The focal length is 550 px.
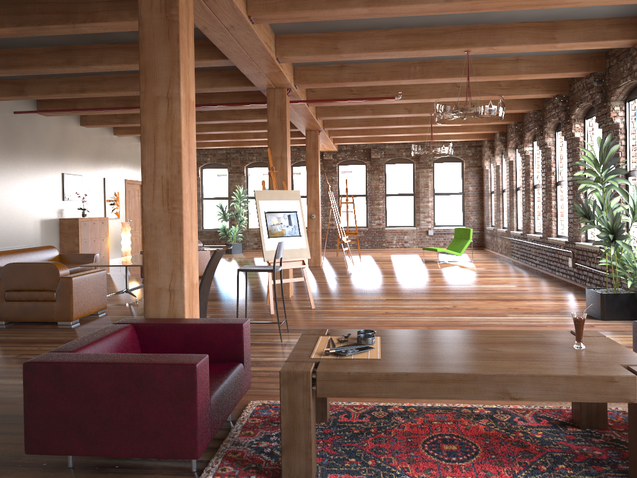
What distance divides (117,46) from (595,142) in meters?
7.09

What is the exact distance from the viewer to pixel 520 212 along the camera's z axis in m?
13.0

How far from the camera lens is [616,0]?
16.2 ft

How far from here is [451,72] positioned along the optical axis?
781 centimetres

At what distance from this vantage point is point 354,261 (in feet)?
44.3

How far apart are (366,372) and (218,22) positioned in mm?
3866

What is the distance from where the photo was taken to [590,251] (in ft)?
27.4

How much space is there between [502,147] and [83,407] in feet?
41.0

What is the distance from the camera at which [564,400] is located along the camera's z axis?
2431mm

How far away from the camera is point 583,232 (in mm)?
8932

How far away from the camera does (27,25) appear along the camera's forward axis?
5.35 m

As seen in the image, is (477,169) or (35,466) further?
(477,169)

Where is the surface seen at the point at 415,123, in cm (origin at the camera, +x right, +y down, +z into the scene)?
(214, -199, 1220)

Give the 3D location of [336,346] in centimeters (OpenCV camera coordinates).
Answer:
(10, 72, 299)

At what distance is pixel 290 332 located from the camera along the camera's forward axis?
5831 millimetres

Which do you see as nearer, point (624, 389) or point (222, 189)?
point (624, 389)

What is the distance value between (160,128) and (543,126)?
8664 mm

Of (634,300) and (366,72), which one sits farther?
(366,72)

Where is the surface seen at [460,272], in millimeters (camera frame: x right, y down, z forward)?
(2820, 1166, 10934)

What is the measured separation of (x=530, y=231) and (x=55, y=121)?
9.95 metres

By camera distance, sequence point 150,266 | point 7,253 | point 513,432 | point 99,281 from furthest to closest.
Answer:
point 7,253 > point 99,281 > point 150,266 > point 513,432

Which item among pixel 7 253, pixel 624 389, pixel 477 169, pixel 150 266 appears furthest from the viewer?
pixel 477 169

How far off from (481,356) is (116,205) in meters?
11.7
